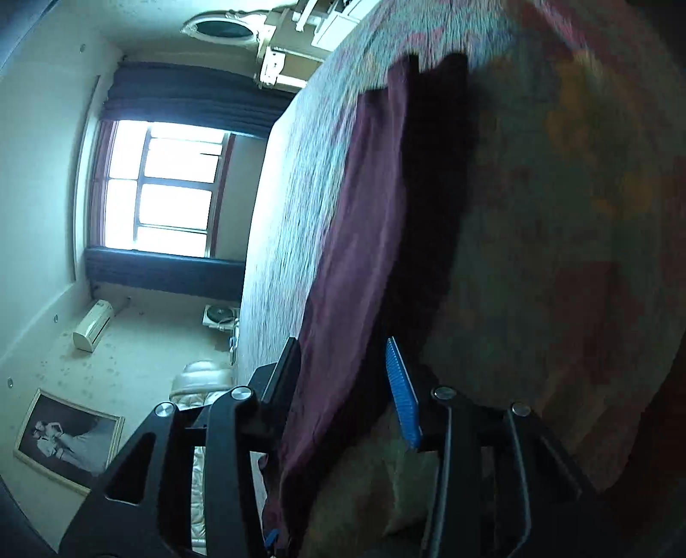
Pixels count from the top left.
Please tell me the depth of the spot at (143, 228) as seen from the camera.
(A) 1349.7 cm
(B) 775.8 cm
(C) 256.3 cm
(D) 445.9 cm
(C) 256.3 cm
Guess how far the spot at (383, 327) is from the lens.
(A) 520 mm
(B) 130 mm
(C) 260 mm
(B) 130 mm
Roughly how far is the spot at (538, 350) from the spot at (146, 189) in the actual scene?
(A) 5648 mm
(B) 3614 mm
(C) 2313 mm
(B) 3614 mm
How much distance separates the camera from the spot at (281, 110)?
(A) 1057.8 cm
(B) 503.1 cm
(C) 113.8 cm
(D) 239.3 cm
(D) 239.3 cm
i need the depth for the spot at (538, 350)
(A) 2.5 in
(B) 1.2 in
(A) 2.5 in
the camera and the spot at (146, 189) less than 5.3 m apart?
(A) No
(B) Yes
(B) Yes
